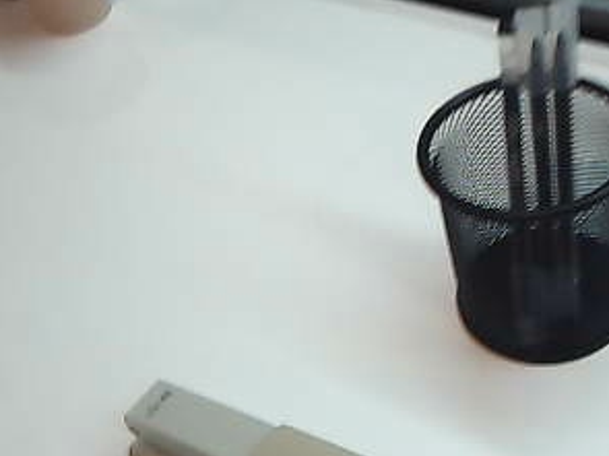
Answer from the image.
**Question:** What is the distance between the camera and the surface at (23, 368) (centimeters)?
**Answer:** 49.1 cm

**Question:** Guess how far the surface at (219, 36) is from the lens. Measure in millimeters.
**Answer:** 677 mm

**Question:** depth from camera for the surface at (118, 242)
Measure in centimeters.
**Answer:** 54.2 cm

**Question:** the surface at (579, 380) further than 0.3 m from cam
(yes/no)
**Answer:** yes

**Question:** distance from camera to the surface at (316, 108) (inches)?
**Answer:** 23.2 in

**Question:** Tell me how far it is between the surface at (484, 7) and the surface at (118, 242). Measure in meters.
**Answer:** 0.284 m

